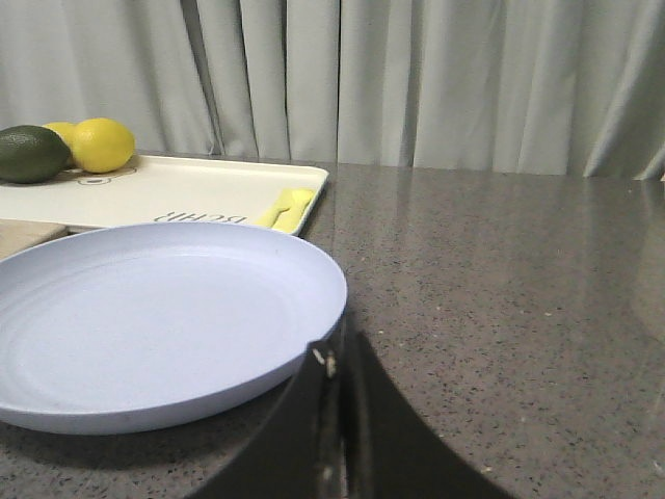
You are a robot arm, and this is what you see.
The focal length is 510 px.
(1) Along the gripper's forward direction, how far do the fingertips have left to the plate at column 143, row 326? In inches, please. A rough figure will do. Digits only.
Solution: 7
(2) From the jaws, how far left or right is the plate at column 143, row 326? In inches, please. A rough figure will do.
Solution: left by 5
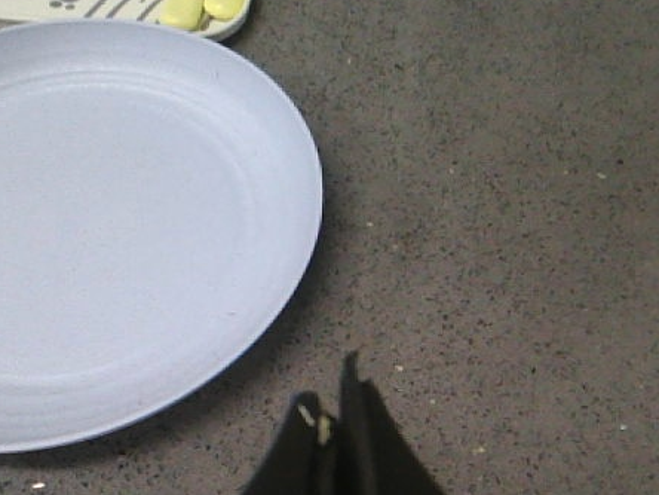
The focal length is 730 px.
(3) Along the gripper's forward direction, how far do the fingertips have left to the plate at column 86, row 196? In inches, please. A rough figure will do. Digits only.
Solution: 9
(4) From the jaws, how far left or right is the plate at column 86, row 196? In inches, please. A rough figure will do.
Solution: left by 5
